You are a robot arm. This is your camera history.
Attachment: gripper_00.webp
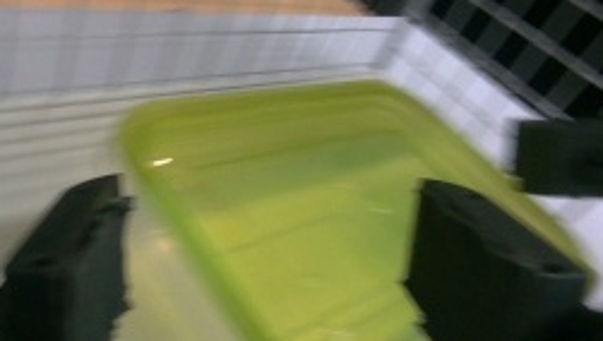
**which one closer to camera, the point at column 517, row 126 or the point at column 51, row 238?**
The point at column 51, row 238

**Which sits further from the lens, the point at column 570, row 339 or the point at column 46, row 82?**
The point at column 46, row 82

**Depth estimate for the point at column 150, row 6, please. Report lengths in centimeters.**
31.1 centimetres

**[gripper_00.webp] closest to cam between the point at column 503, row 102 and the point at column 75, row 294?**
The point at column 75, row 294

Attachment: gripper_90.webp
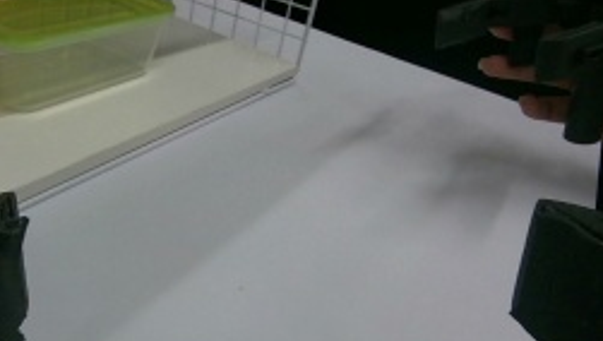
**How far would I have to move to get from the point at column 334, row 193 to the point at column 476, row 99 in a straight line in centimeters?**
29.4 centimetres

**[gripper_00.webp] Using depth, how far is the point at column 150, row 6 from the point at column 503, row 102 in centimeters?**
31.2 centimetres

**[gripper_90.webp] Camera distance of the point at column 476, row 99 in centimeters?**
56.8 centimetres

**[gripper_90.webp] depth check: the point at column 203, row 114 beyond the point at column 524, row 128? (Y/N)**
N

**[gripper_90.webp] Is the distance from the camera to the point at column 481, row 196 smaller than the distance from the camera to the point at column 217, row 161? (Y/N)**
N

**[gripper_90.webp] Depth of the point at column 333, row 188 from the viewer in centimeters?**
33.9 centimetres

